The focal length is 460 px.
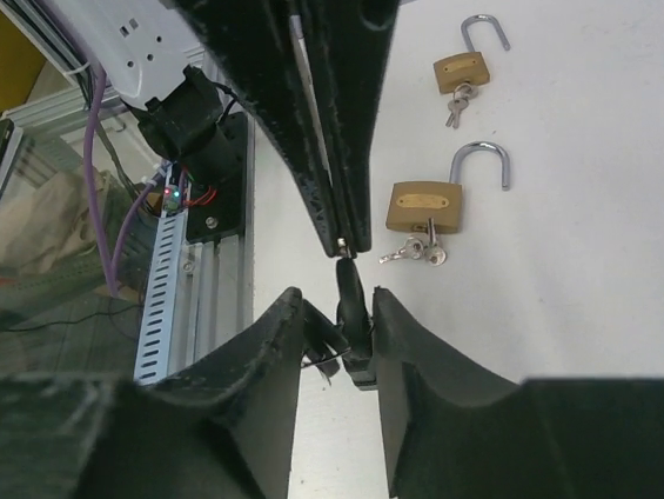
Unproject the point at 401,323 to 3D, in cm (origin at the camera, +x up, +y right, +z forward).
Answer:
(-1.8, 1.7, 10.9)

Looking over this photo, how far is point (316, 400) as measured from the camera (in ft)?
1.24

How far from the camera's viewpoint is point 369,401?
1.196 ft

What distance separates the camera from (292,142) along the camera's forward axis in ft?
0.37

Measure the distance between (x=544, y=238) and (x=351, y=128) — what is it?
0.33 m

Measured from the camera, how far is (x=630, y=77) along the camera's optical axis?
455mm

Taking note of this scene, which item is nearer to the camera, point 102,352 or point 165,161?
point 165,161

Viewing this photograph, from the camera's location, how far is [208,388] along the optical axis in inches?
2.81

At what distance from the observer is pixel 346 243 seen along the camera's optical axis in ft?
0.47

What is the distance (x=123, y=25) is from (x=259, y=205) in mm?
214

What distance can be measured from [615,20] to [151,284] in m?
0.60

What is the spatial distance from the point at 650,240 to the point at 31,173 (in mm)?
1063

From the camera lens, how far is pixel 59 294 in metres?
0.85

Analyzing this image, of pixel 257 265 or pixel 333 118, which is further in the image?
pixel 257 265

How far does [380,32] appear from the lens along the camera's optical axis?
0.309 ft

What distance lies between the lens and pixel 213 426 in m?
0.05

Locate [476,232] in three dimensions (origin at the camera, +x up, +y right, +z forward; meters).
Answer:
(0.016, 0.132, 0.415)

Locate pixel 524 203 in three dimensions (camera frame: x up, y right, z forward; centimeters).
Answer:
(4.3, 17.7, 41.5)

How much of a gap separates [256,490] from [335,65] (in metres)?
0.08

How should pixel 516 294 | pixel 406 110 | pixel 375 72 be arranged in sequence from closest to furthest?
pixel 375 72, pixel 516 294, pixel 406 110

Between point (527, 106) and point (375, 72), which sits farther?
point (527, 106)

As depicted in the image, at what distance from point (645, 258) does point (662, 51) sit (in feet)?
0.83

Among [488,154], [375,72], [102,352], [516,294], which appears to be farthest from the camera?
[102,352]
